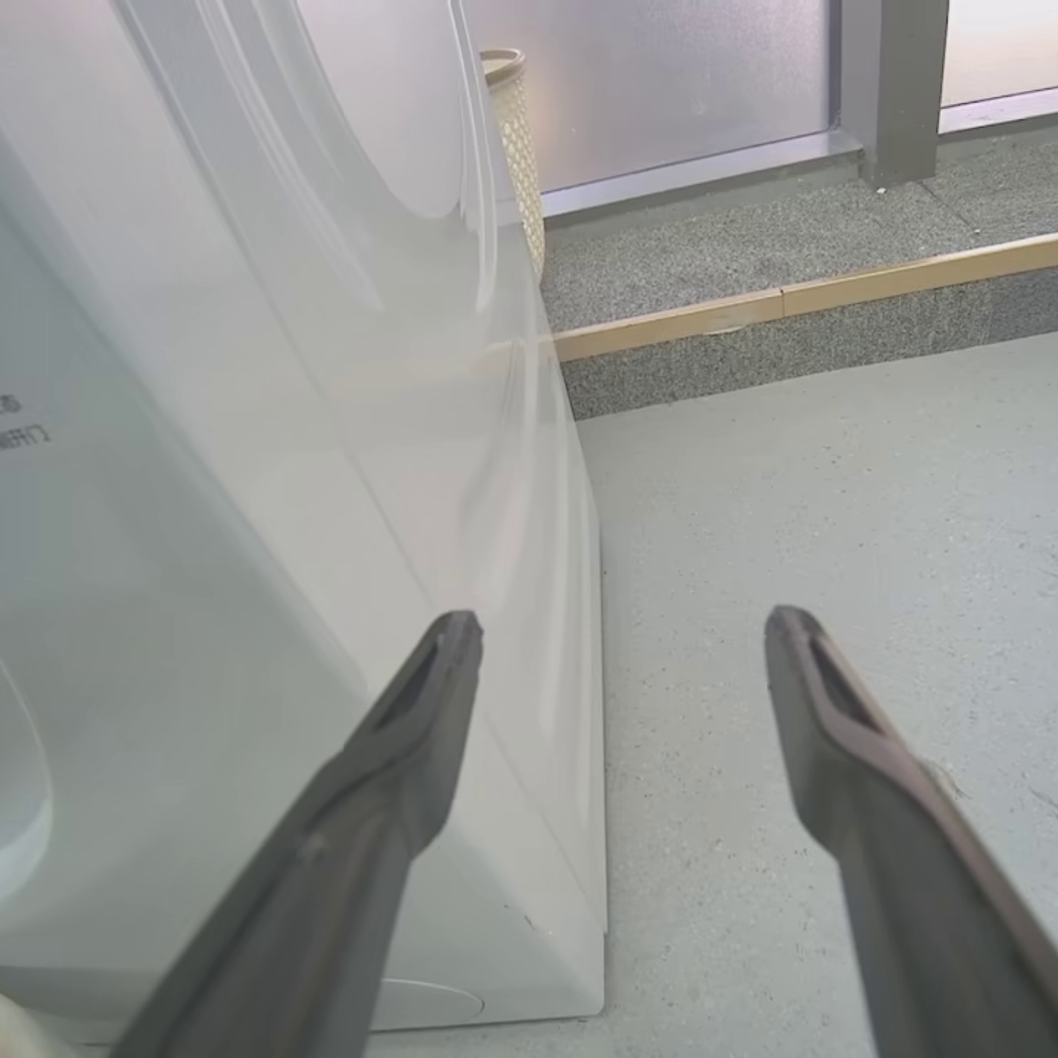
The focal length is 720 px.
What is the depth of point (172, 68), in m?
0.13
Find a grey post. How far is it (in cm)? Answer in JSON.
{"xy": [891, 60], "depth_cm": 76.3}
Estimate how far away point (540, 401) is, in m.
0.47
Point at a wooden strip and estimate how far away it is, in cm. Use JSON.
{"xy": [726, 313], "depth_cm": 73.4}
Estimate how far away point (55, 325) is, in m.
0.11
